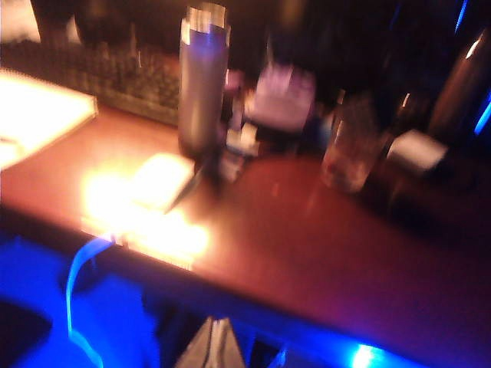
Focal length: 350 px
How much approach distance remains between the fingertips and the white bottle @ column 203, row 76?
43.0 cm

The white bottle @ column 203, row 76 is on the left or the right of the end effector?
left

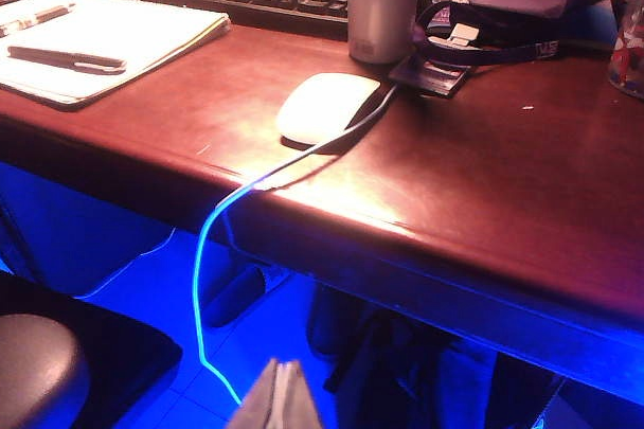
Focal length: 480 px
How much approach distance remains between the fingertips and the dark round seat @ column 32, row 371?
13.6 cm

The dark round seat @ column 32, row 371 is on the left or the right of the end effector?
left

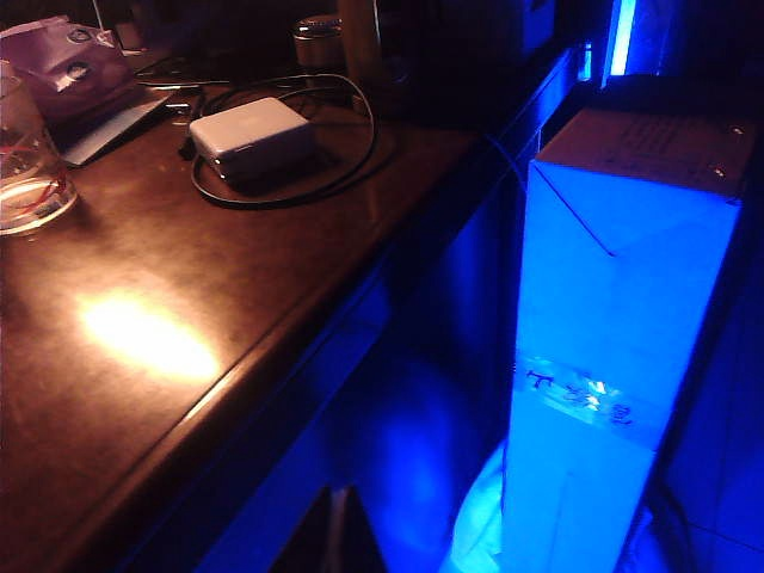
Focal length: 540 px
How much approach distance remains between the fingertips and the tall box @ column 609, row 346?
23.7 cm

The tall box @ column 609, row 346 is on the left or the right of the end effector?
right

